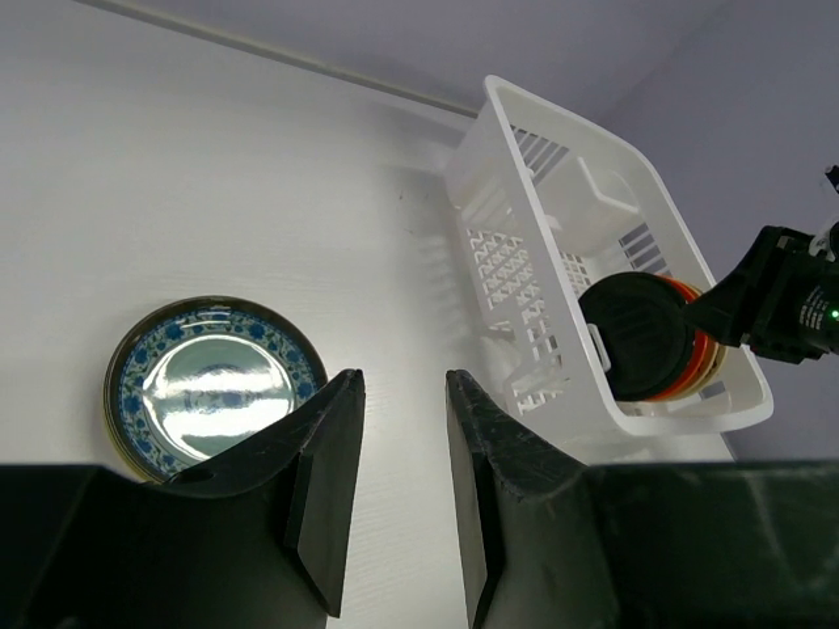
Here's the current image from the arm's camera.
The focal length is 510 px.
[request] How far should the hand move laterally to line up with the teal plate at (216, 383)?
[reply] Something like 5.8 inches to the left.
[request] fingertips to the teal plate at (216, 383), forward component along the tool axis only?
[reply] 4.8 inches along the approach axis.
